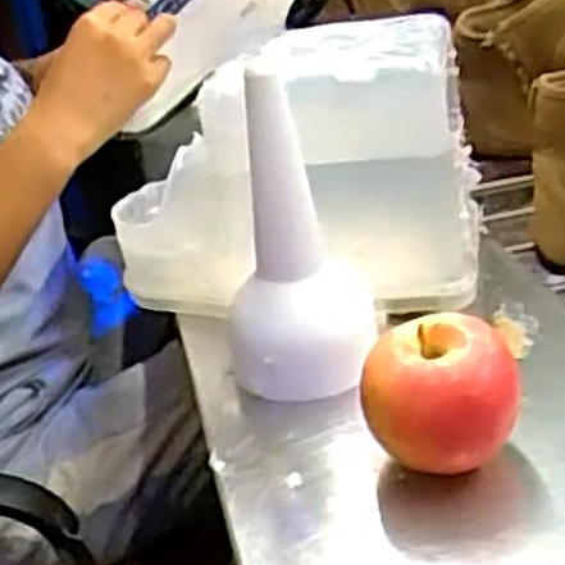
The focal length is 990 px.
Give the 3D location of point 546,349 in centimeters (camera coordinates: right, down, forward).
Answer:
(15.9, 4.0, 59.5)

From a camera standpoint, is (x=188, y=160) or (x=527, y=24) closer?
(x=188, y=160)

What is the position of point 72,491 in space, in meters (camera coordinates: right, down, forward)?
(-0.180, 0.179, 0.857)

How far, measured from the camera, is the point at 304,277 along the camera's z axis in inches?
22.22

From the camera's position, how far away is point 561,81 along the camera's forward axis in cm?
71.5

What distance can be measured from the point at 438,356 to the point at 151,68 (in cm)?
39.6

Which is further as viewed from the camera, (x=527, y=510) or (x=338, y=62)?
(x=338, y=62)

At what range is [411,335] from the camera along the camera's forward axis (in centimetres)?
48.3

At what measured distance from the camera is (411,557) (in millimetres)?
455

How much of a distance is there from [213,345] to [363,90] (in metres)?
0.187

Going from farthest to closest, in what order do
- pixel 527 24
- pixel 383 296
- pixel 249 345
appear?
pixel 527 24 → pixel 383 296 → pixel 249 345

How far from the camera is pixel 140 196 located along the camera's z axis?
757 mm

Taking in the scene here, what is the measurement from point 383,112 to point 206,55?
0.374 m

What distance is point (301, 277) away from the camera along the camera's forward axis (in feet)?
1.854

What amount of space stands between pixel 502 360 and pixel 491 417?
30 millimetres

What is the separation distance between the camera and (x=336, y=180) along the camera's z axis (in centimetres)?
62.6

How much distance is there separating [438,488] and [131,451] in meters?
0.410

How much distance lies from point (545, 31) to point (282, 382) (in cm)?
45.9

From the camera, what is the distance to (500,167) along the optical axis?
3.120 feet

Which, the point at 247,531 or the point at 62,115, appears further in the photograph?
the point at 62,115

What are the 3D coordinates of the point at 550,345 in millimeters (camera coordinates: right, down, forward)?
(161, 38, 596)

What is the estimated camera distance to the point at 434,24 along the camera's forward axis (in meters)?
0.650

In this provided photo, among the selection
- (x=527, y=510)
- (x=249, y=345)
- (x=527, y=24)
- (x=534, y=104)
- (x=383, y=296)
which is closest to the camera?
(x=527, y=510)
